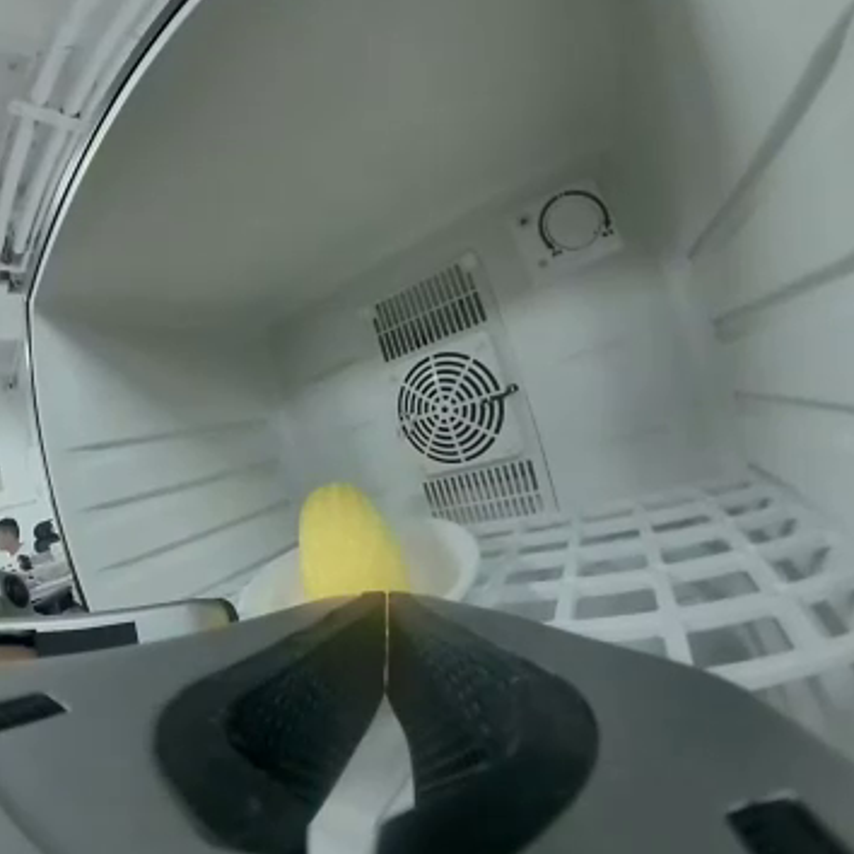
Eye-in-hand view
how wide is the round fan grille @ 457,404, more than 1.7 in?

yes

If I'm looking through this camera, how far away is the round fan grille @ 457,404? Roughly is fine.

about 26 cm

